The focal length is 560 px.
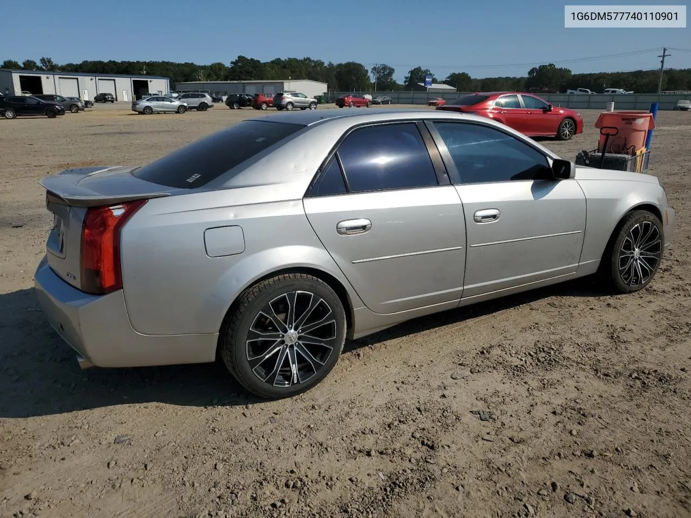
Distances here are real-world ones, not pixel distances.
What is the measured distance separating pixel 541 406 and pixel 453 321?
1.27 m

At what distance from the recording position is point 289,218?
308cm

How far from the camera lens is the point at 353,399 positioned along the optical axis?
10.8 feet

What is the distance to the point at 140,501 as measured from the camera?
8.09 ft

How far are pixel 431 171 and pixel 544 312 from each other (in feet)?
5.49

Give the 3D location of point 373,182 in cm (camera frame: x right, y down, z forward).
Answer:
(17, -47, 345)

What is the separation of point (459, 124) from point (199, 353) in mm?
2351

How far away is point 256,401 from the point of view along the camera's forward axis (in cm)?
327

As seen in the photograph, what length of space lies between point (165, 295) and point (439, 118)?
2.20 meters

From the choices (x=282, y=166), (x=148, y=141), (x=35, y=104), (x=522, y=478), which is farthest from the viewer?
(x=35, y=104)

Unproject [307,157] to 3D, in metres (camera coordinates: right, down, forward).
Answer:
(-0.22, -0.59, 3.29)

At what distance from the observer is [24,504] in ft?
7.95

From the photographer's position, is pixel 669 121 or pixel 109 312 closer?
pixel 109 312

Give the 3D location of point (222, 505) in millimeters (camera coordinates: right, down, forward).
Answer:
(-535, 1068, 2434)

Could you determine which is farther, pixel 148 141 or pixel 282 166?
pixel 148 141

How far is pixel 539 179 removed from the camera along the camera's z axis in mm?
4141

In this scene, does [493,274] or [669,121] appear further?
[669,121]

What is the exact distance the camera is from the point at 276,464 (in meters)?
2.71

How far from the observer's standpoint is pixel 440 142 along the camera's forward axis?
3.81 meters

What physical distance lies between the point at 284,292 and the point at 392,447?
38.9 inches

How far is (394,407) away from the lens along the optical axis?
3182 millimetres

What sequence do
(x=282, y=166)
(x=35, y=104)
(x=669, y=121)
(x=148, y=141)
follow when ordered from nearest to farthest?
(x=282, y=166)
(x=148, y=141)
(x=669, y=121)
(x=35, y=104)

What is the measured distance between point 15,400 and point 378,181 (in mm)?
2480
